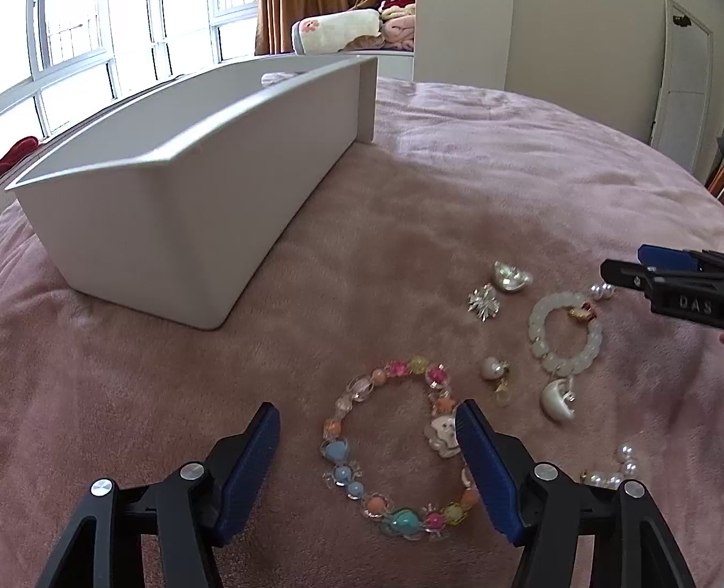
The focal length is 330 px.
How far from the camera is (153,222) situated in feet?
0.35

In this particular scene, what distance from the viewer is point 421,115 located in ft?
1.47

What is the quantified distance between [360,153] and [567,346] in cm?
26.4

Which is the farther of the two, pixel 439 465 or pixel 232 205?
pixel 232 205

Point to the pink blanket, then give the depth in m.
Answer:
[468, 193], 0.269 m

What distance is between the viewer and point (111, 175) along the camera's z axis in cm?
9.0

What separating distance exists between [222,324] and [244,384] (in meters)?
0.04

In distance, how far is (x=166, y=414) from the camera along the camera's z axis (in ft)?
0.39

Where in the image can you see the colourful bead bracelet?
(393, 447)

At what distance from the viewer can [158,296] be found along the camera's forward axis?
0.472 ft

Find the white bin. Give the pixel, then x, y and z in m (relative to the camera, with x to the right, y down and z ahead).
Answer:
[171,210], at (-0.068, -0.031, 0.102)

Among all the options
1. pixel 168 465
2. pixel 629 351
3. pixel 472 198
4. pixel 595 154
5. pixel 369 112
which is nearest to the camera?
pixel 168 465

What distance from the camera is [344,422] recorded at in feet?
0.43

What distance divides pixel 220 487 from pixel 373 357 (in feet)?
0.33

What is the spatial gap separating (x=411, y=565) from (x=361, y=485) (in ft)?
0.13

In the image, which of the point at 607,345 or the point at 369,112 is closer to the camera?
the point at 607,345

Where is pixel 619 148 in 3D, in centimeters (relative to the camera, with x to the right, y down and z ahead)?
(52.2, -31.4, 47.3)

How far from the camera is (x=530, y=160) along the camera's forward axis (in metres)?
0.35

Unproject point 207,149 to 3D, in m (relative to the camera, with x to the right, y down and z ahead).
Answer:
(-0.056, -0.054, 0.103)

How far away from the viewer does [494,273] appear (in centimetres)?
20.2
